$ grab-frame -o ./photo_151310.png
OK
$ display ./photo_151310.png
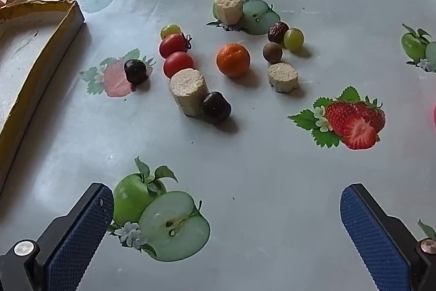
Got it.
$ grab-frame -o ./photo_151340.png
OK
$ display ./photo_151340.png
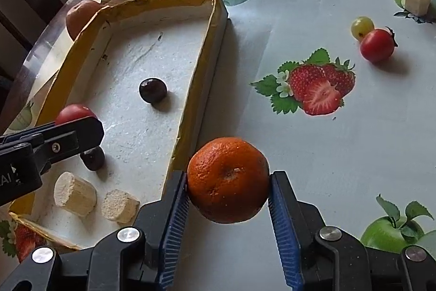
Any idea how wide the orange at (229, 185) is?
0.033 m
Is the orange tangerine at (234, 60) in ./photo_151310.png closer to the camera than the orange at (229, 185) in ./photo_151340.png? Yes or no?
no
